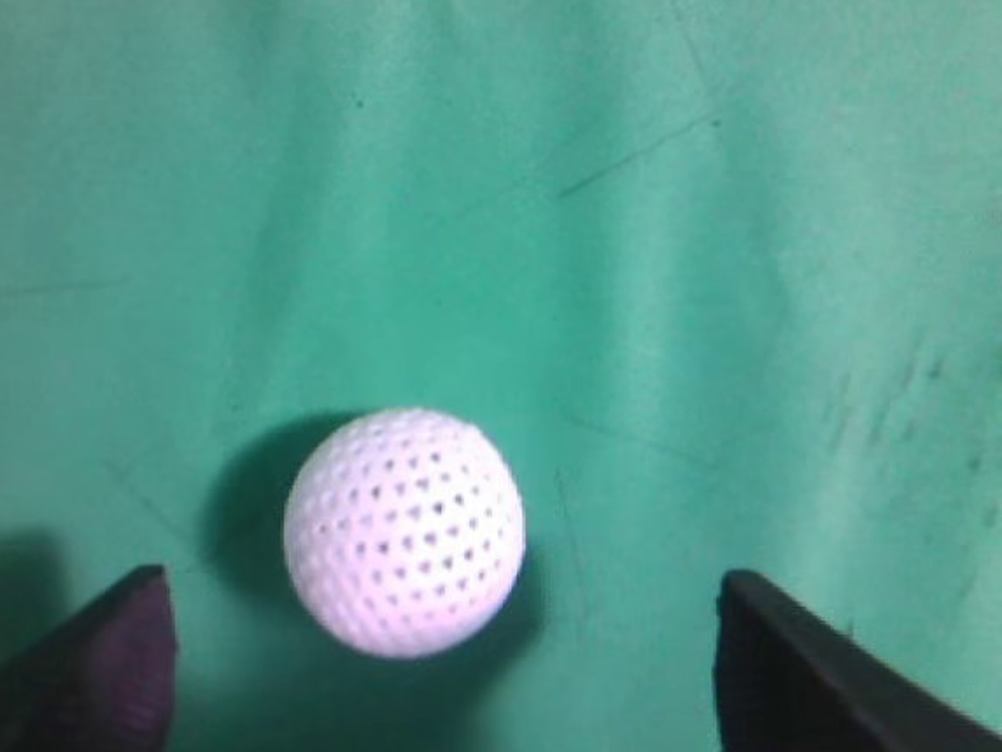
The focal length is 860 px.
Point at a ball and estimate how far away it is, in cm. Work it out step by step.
Pixel: (403, 537)
Edge pixels: (404, 409), (404, 658)
Size in pixels = 658 - 409 = 249 px
Physical size: about 4.0 cm
Distance from the camera = focal length * physical size / size in pixels = 860 * 4.0 / 249 = 13.8 cm
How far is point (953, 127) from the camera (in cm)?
14.9
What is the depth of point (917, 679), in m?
0.164
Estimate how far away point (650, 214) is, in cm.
15.7
